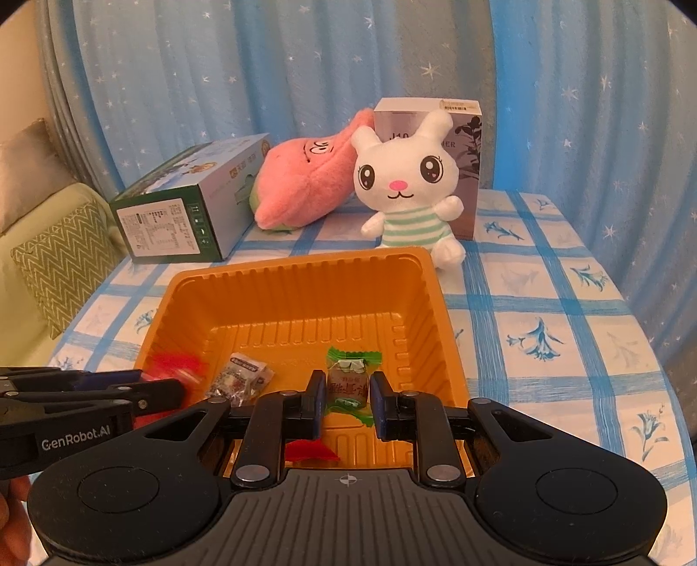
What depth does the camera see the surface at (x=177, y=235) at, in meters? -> Roughly 0.43 m
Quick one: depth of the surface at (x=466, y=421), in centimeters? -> Roughly 8 cm
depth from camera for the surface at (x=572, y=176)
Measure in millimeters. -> Roughly 482 mm
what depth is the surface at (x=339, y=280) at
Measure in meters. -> Roughly 0.32 m
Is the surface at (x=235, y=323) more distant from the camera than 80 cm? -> No
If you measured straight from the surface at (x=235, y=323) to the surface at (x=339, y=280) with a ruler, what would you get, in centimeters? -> Roughly 13 cm
